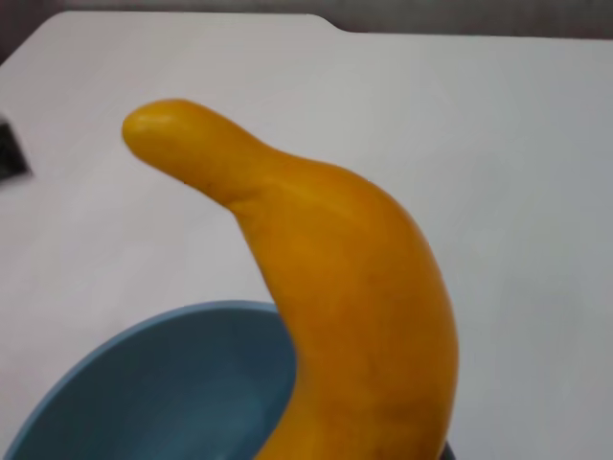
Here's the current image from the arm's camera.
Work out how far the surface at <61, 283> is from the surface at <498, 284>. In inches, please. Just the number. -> 11.4
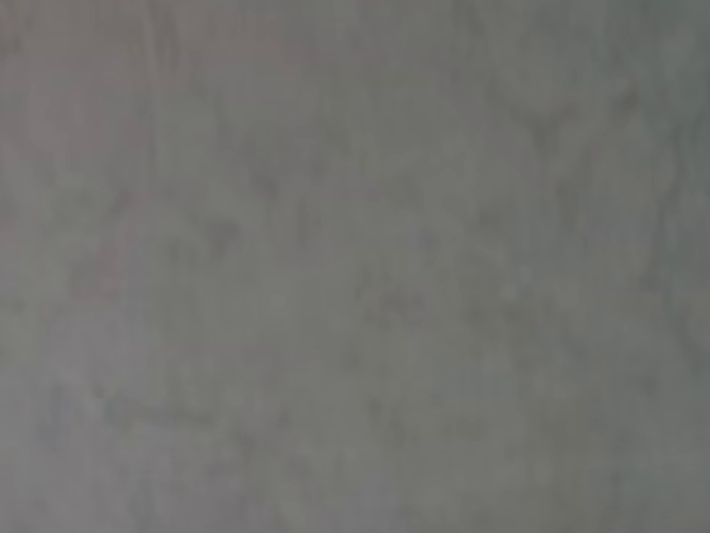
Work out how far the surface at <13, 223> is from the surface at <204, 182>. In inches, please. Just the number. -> 3.4
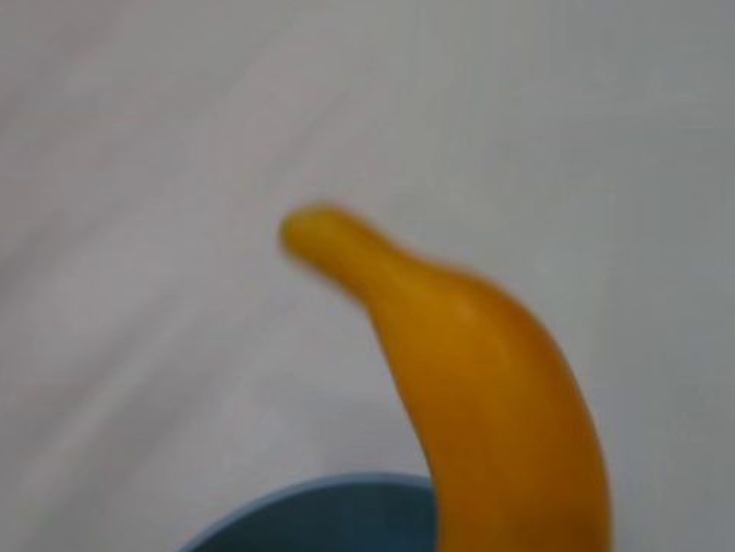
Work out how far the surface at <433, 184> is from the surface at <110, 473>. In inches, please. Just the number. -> 6.5
